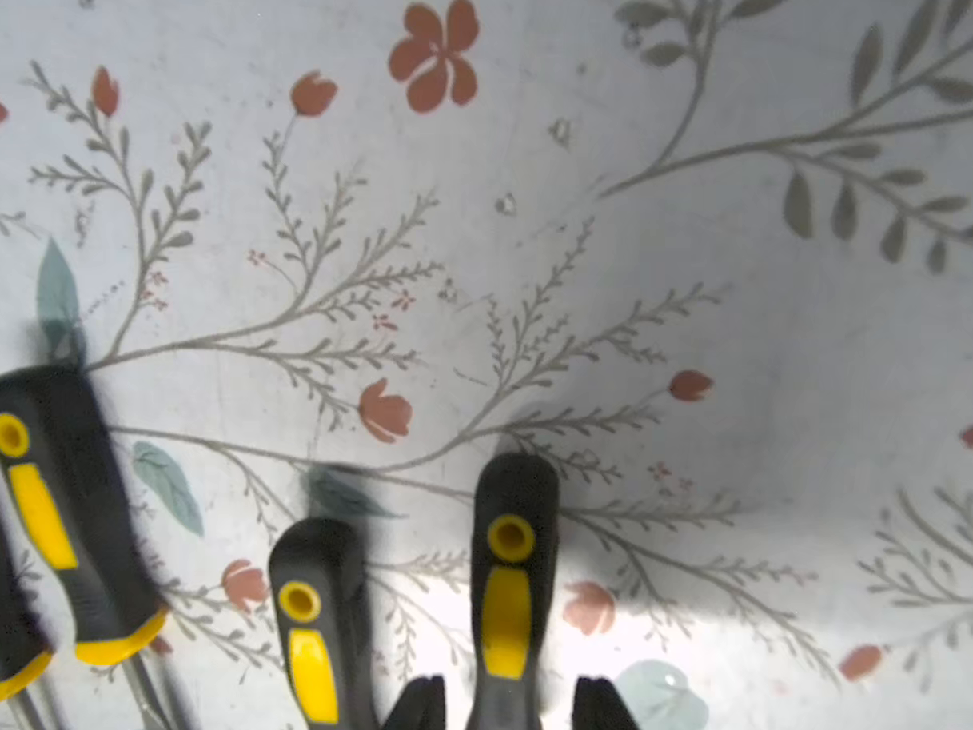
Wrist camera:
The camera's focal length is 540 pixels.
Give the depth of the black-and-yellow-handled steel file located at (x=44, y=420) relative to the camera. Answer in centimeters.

10.8 centimeters or so.

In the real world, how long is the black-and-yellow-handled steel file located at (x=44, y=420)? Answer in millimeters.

Roughly 61 millimeters at its longest.

